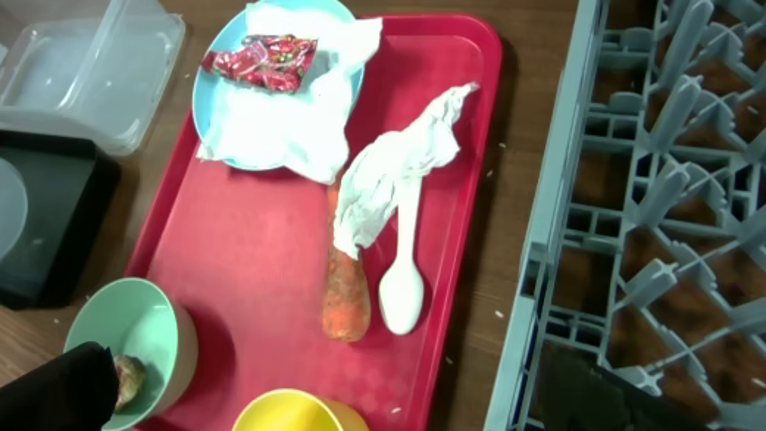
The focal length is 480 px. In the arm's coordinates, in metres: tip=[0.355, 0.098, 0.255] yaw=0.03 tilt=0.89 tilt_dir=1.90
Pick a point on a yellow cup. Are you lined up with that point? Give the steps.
Yellow cup: pixel (293, 424)
Spot straight below the gripper: (458, 388)
Error right in the picture ≈ -0.102 m
Error up in the picture ≈ -0.023 m
Picture right, in the arm's axes = (cos(yaw), sin(yaw)) = (cos(0.03), sin(0.03)) = (1.000, 0.030)
Picture up, in the arm's axes = (-sin(yaw), cos(yaw)) = (-0.030, 1.000)
Move = error right × picture right + error up × picture up = -0.102 × (1.000, 0.030) + (-0.023) × (-0.030, 1.000) = (-0.101, -0.026) m
Goal = tip + move = (0.355, 0.098) + (-0.101, -0.026) = (0.254, 0.072) m
Distance to move = √((-0.101)² + (-0.026)²) = 0.104 m
Lined up (within 0.02 m)? 0.104 ≥ 0.02, so no
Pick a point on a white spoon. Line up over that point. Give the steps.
White spoon: pixel (402, 283)
Spot straight below the gripper: (458, 388)
Error right in the picture ≈ -0.033 m
Error up in the picture ≈ 0.073 m
Picture right, in the arm's axes = (cos(yaw), sin(yaw)) = (cos(0.03), sin(0.03)) = (1.000, 0.030)
Picture up, in the arm's axes = (-sin(yaw), cos(yaw)) = (-0.030, 1.000)
Move = error right × picture right + error up × picture up = -0.033 × (1.000, 0.030) + 0.073 × (-0.030, 1.000) = (-0.035, 0.072) m
Goal = tip + move = (0.355, 0.098) + (-0.035, 0.072) = (0.320, 0.170) m
Distance to move = √((-0.035)² + 0.072²) = 0.080 m
Lined up before the move (within 0.02 m)? 0.080 ≥ 0.02, so no
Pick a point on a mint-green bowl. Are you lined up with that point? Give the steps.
Mint-green bowl: pixel (130, 318)
Spot straight below the gripper: (458, 388)
Error right in the picture ≈ -0.282 m
Error up in the picture ≈ 0.057 m
Picture right, in the arm's axes = (cos(yaw), sin(yaw)) = (cos(0.03), sin(0.03)) = (1.000, 0.030)
Picture up, in the arm's axes = (-sin(yaw), cos(yaw)) = (-0.030, 1.000)
Move = error right × picture right + error up × picture up = -0.282 × (1.000, 0.030) + 0.057 × (-0.030, 1.000) = (-0.284, 0.049) m
Goal = tip + move = (0.355, 0.098) + (-0.284, 0.049) = (0.071, 0.147) m
Distance to move = √((-0.284)² + 0.049²) = 0.288 m
Lined up (within 0.02 m)? 0.288 ≥ 0.02, so no
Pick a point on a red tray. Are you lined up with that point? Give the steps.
Red tray: pixel (231, 247)
Spot straight below the gripper: (458, 388)
Error right in the picture ≈ -0.188 m
Error up in the picture ≈ 0.118 m
Picture right, in the arm's axes = (cos(yaw), sin(yaw)) = (cos(0.03), sin(0.03)) = (1.000, 0.030)
Picture up, in the arm's axes = (-sin(yaw), cos(yaw)) = (-0.030, 1.000)
Move = error right × picture right + error up × picture up = -0.188 × (1.000, 0.030) + 0.118 × (-0.030, 1.000) = (-0.192, 0.112) m
Goal = tip + move = (0.355, 0.098) + (-0.192, 0.112) = (0.163, 0.210) m
Distance to move = √((-0.192)² + 0.112²) = 0.222 m
Lined up (within 0.02 m)? 0.222 ≥ 0.02, so no
